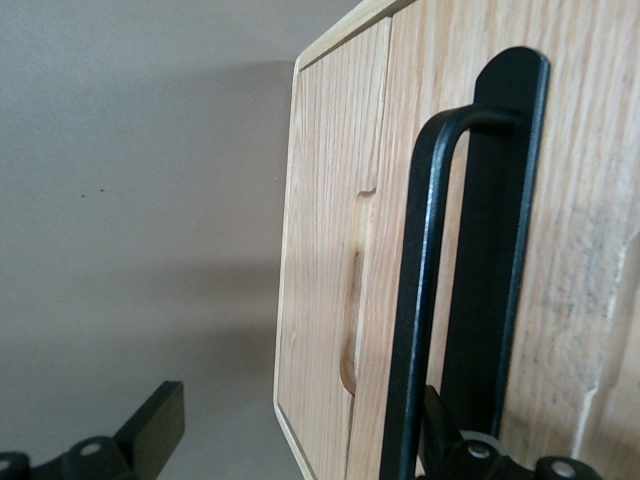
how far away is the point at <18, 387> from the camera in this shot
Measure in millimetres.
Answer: 305
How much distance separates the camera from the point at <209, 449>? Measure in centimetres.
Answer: 37.9
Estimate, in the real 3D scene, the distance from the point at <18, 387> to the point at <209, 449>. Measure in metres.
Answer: 0.173
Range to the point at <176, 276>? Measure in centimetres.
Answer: 33.6
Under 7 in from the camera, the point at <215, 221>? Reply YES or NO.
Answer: NO
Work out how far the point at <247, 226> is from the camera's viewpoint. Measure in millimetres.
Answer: 352
